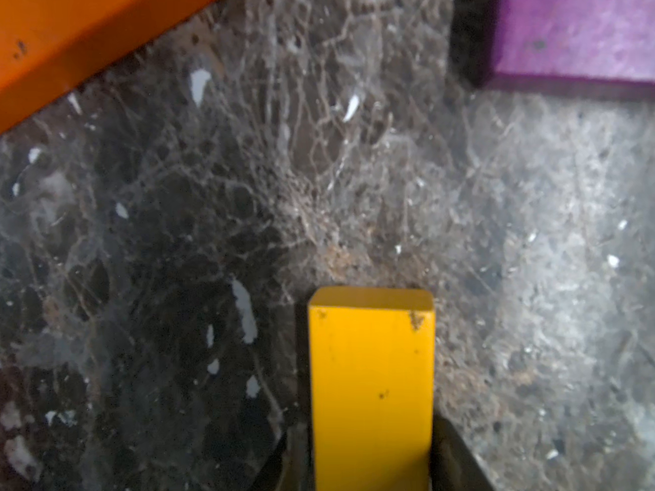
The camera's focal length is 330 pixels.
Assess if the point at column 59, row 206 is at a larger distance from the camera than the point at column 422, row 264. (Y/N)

Y

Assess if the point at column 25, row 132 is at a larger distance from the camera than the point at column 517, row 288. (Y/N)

Y

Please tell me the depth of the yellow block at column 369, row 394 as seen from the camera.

78 mm

